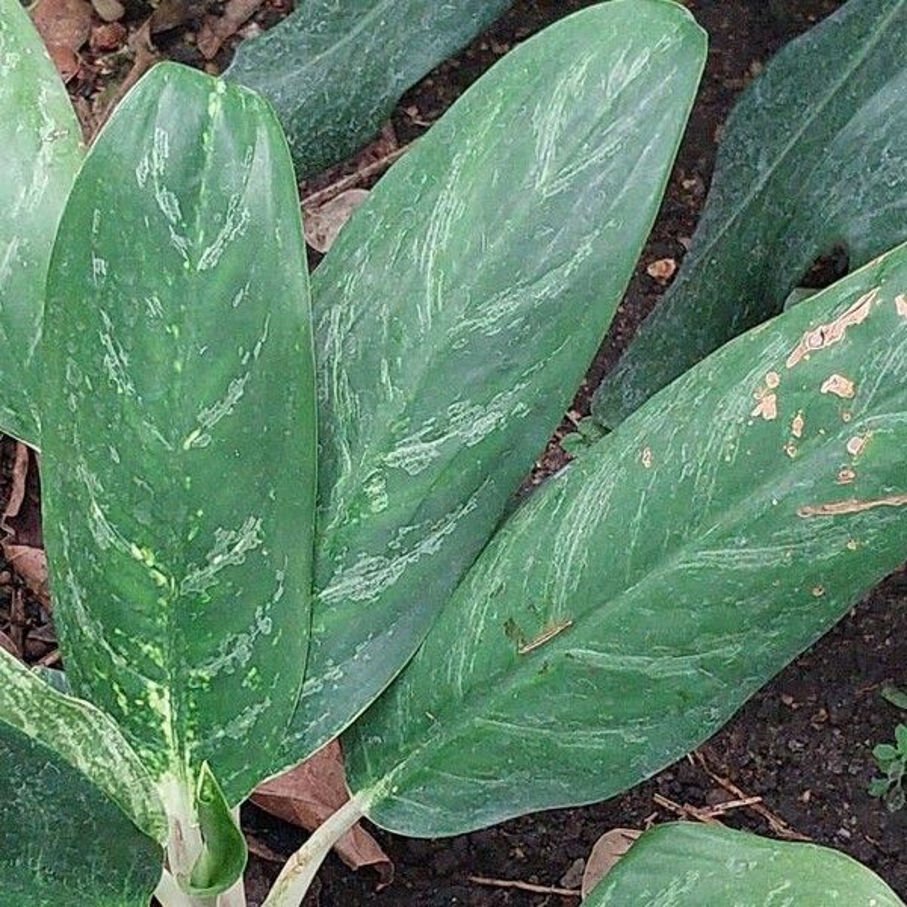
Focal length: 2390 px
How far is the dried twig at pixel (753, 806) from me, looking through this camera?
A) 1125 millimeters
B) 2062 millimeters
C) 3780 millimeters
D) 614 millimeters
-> D
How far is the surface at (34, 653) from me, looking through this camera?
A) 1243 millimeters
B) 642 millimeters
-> B
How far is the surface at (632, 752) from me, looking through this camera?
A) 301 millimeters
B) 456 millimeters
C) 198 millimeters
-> B
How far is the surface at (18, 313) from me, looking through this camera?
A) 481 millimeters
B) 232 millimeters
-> A
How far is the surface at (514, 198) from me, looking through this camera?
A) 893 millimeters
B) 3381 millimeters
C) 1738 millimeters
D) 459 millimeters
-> D
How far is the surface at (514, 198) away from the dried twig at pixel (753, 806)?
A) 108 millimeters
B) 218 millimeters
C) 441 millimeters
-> B
